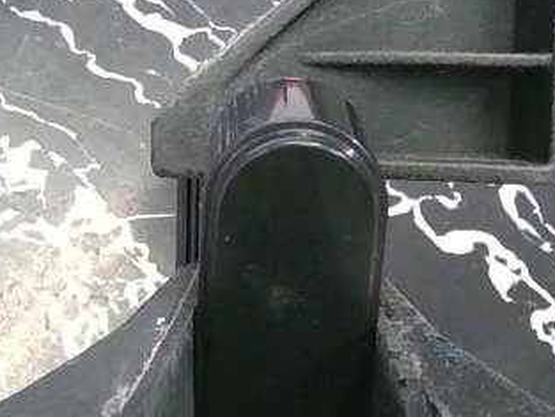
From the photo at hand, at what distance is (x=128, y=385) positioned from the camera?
9.1 cm

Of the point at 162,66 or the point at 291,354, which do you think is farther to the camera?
the point at 162,66

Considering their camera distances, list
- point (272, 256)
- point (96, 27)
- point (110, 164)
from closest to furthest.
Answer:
point (272, 256), point (110, 164), point (96, 27)

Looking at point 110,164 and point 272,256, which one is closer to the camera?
point 272,256

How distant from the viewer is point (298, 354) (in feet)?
0.380

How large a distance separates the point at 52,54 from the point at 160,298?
0.233m

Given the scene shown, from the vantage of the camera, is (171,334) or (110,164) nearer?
(171,334)

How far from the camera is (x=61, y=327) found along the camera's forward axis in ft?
0.960

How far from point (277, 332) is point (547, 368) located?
11.10 inches

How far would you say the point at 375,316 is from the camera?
0.379 ft

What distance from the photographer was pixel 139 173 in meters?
0.326

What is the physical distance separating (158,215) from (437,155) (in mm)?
186

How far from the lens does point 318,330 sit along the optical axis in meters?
0.115

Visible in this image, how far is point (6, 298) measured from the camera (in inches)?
11.42

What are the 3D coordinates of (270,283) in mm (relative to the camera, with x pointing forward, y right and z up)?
(111, -1, -11)

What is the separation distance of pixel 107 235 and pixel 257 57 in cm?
17.9

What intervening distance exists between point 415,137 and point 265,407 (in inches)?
2.58

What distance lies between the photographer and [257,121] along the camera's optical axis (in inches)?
4.35

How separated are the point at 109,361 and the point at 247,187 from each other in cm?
2.9

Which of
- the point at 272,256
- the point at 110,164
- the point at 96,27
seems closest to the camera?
the point at 272,256

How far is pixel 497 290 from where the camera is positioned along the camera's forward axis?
0.366 meters

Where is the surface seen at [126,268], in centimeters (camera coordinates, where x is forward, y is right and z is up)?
(31.0, -6.0, -2.4)

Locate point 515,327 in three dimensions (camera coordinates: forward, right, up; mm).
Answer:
(361, 113, -56)
